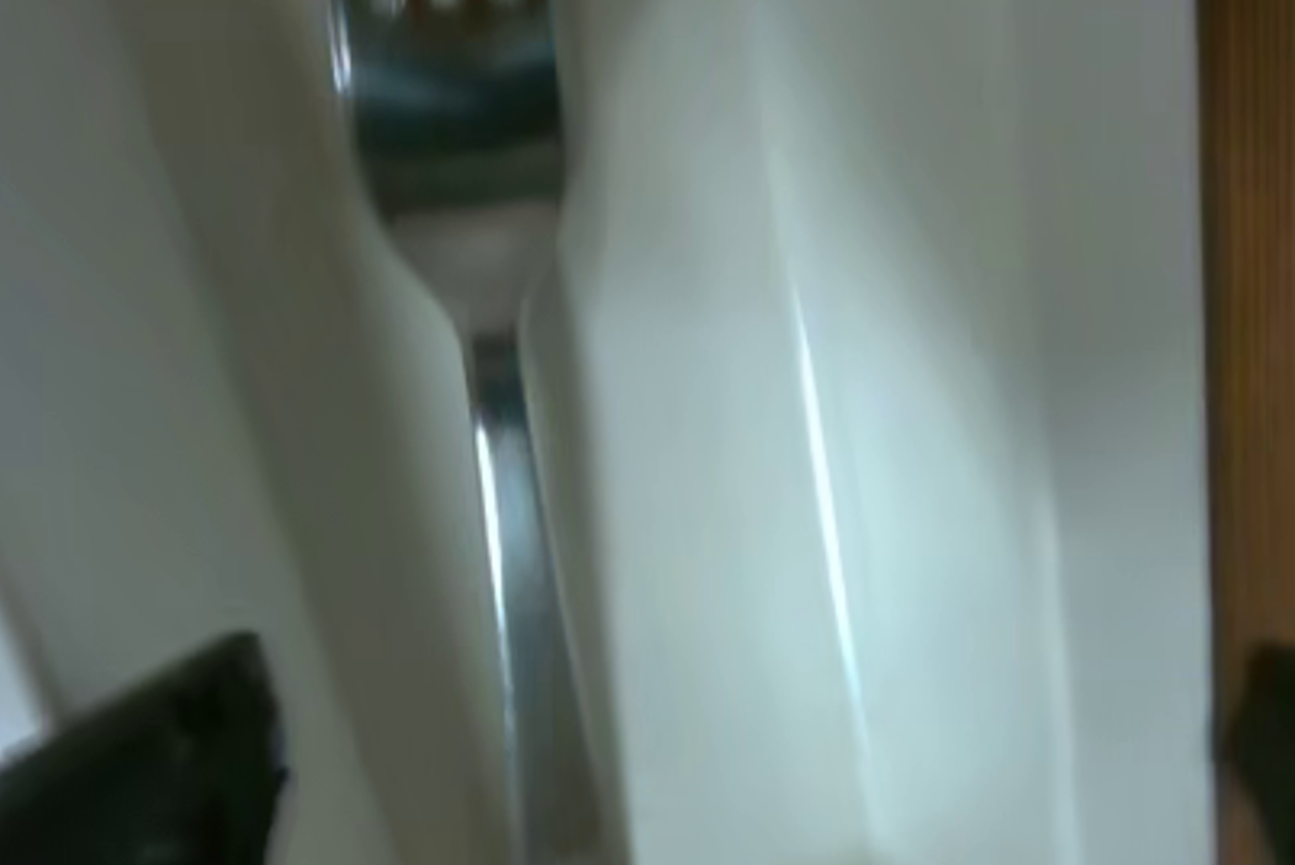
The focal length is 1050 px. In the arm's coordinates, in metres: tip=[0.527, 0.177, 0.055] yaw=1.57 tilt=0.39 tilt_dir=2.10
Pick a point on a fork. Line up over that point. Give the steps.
Fork: pixel (454, 117)
Going straight down, the gripper lands at: (618, 464)
Error right in the picture ≈ -0.020 m
Error up in the picture ≈ 0.050 m
Picture right, in the arm's axes = (cos(yaw), sin(yaw)) = (cos(1.57), sin(1.57)) = (0.001, 1.000)
Picture up, in the arm's axes = (-sin(yaw), cos(yaw)) = (-1.000, 0.001)
Move = error right · picture right + error up · picture up = -0.020 · (0.001, 1.000) + 0.050 · (-1.000, 0.001) = (-0.050, -0.020) m
New position = tip + move = (0.527, 0.177) + (-0.050, -0.020) = (0.477, 0.157) m
Distance to move = √((-0.050)² + (-0.020)²) = 0.054 m
Lined up before moving (within 0.02 m)? 0.054 ≥ 0.02, so no
